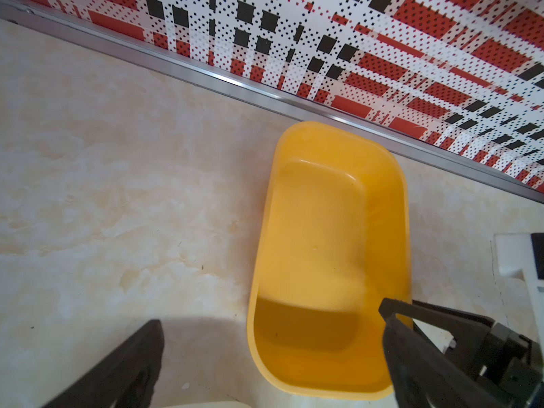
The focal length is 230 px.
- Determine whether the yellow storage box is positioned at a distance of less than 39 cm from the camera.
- yes
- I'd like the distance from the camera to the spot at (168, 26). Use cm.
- 30.5 cm
